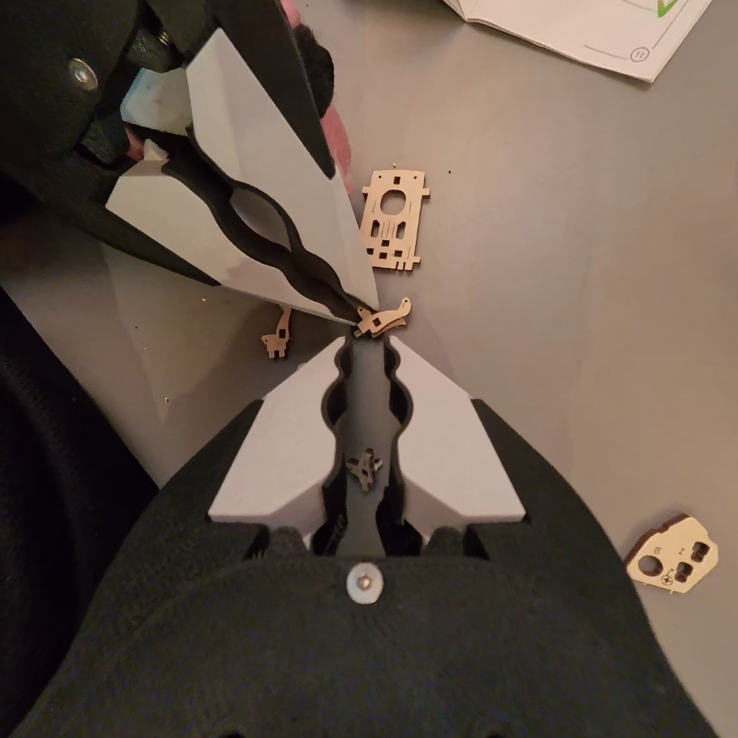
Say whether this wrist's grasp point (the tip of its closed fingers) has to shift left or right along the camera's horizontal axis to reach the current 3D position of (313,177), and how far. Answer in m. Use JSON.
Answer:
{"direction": "left", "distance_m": 0.018}

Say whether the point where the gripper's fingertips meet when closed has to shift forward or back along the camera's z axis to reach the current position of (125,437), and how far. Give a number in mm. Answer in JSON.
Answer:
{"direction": "forward", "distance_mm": 47}

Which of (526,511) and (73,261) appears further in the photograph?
(73,261)

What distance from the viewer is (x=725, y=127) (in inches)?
4.79

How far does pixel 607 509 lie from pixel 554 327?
7.9 centimetres

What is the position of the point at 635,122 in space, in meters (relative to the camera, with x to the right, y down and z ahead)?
(0.112, -0.103, 0.130)

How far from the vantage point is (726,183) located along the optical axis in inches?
4.76

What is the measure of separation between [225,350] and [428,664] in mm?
175

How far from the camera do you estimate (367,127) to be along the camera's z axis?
0.16m

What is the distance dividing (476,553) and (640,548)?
0.11 m

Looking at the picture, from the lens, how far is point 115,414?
20.2 cm

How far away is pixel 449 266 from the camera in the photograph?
149mm

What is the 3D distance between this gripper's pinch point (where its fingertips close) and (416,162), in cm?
9.2

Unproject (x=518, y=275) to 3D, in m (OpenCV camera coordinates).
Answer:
(0.068, -0.043, 0.141)

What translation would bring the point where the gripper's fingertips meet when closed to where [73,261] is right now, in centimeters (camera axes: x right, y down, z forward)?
(-20.6, -6.0, 6.3)

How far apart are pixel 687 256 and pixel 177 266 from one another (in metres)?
0.20

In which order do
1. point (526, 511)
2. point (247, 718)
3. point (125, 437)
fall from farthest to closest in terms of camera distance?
point (125, 437), point (526, 511), point (247, 718)

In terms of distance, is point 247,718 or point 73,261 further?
point 73,261

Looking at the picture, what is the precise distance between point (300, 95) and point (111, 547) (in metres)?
0.21

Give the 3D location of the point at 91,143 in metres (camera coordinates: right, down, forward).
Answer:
(-0.078, -0.063, 0.087)

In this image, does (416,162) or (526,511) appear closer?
(526,511)

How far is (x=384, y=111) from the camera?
0.524 feet

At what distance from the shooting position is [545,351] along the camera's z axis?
13.7 centimetres

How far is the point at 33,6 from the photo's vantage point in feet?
0.22

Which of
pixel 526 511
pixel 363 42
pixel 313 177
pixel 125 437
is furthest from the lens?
pixel 125 437

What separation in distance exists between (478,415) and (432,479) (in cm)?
2.7

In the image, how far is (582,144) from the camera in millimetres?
135
